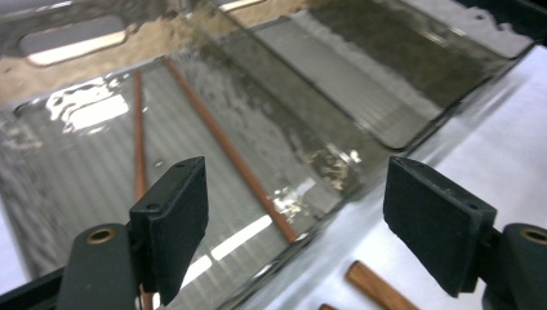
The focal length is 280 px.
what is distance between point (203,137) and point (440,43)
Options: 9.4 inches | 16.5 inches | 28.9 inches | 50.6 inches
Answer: 9.4 inches
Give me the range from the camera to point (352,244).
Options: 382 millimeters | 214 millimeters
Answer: 214 millimeters
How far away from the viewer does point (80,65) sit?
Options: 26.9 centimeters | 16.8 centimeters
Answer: 26.9 centimeters
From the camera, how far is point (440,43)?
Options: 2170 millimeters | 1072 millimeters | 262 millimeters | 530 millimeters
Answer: 262 millimeters
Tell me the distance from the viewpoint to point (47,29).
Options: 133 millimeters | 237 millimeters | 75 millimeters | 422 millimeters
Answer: 237 millimeters
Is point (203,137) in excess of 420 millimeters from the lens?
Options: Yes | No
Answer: No
